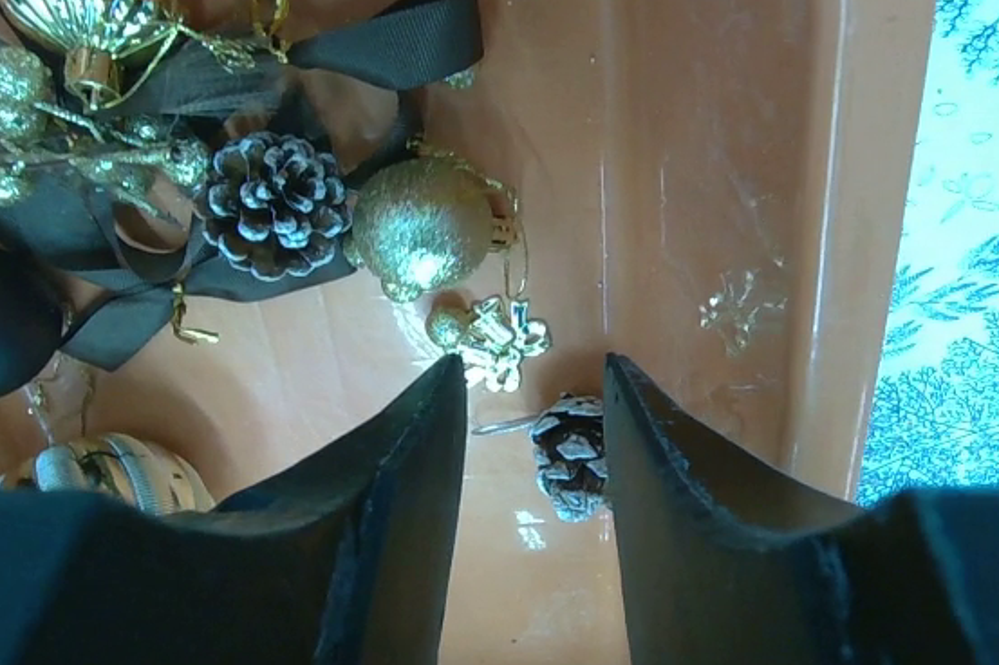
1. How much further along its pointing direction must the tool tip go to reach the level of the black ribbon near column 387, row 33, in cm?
about 7.8 cm
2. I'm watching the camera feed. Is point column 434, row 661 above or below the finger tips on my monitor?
below
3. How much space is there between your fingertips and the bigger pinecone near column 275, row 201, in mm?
about 89 mm
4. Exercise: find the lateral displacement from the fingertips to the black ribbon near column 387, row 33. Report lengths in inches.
left 1.4 in
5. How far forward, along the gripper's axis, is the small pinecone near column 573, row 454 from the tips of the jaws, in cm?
about 2.7 cm
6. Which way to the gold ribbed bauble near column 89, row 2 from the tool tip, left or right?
left
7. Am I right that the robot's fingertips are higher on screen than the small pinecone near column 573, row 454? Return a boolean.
true
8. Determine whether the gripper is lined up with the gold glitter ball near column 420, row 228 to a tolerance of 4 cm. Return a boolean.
true
